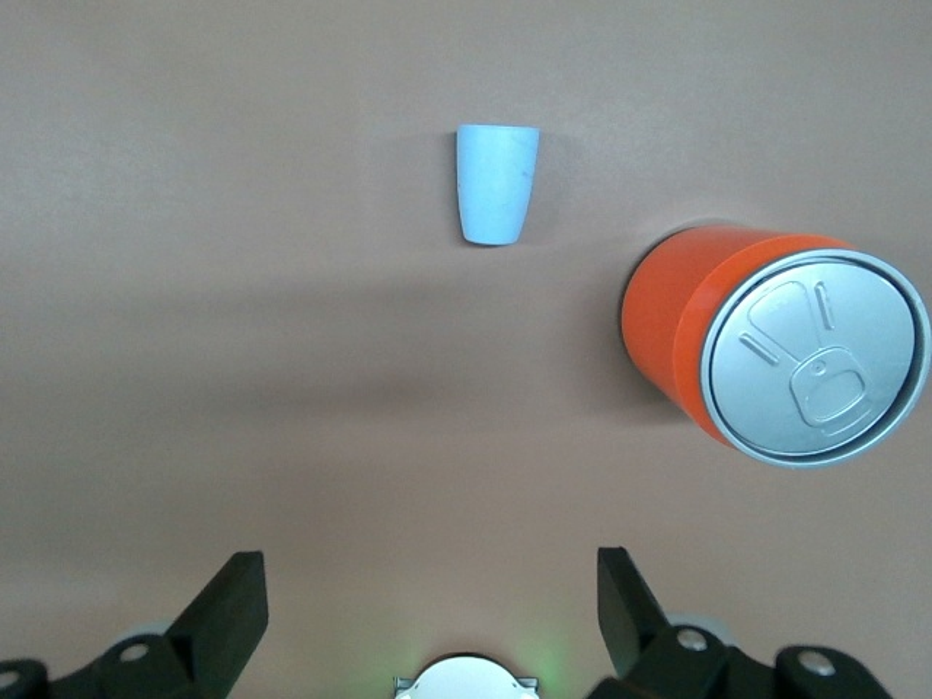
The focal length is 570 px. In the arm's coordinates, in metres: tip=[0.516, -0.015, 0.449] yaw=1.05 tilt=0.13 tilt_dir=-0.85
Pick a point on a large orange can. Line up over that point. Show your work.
Large orange can: pixel (784, 338)
Spot straight below the gripper: (472, 306)
Offset right in the picture ~ 0.227 m
Offset up in the picture ~ 0.009 m (measured parallel to the ground, though from here the point appears below the landing spot)
Picture right, in the arm's axes = (cos(yaw), sin(yaw)) = (cos(1.05), sin(1.05)) = (0.498, 0.867)
Picture up, in the arm's axes = (-sin(yaw), cos(yaw)) = (-0.867, 0.498)
Move = offset right * picture right + offset up * picture up = 0.227 * (0.498, 0.867) + 0.009 * (-0.867, 0.498) = (0.105, 0.201) m
Target = tip + move = (0.516, -0.015) + (0.105, 0.201) = (0.621, 0.186) m
Distance to move = sqrt(0.105**2 + 0.201**2) = 0.227 m
Lined up to begin with (within 0.02 m)? 0.227 >= 0.02, so no
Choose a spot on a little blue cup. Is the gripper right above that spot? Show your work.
Little blue cup: pixel (497, 156)
Spot straight below the gripper: (472, 306)
Offset right in the picture ~ 0.025 m
Offset up in the picture ~ 0.146 m
Picture right, in the arm's axes = (cos(yaw), sin(yaw)) = (cos(1.05), sin(1.05)) = (0.498, 0.867)
Picture up, in the arm's axes = (-sin(yaw), cos(yaw)) = (-0.867, 0.498)
Move = offset right * picture right + offset up * picture up = 0.025 * (0.498, 0.867) + 0.146 * (-0.867, 0.498) = (-0.114, 0.094) m
Target = tip + move = (0.516, -0.015) + (-0.114, 0.094) = (0.402, 0.079) m
Distance to move = sqrt((-0.114)**2 + 0.094**2) = 0.148 m
Lined up (within 0.02 m)? 0.148 >= 0.02, so no
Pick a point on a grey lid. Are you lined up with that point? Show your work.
Grey lid: pixel (817, 350)
Spot straight below the gripper: (472, 306)
Offset right in the picture ~ 0.251 m
Offset up in the picture ~ 0.000 m
Picture right, in the arm's axes = (cos(yaw), sin(yaw)) = (cos(1.05), sin(1.05)) = (0.498, 0.867)
Picture up, in the arm's axes = (-sin(yaw), cos(yaw)) = (-0.867, 0.498)
Move = offset right * picture right + offset up * picture up = 0.251 * (0.498, 0.867) + 0.000 * (-0.867, 0.498) = (0.125, 0.218) m
Target = tip + move = (0.516, -0.015) + (0.125, 0.218) = (0.641, 0.203) m
Distance to move = sqrt(0.125**2 + 0.218**2) = 0.251 m
Lined up (within 0.02 m)? 0.251 >= 0.02, so no
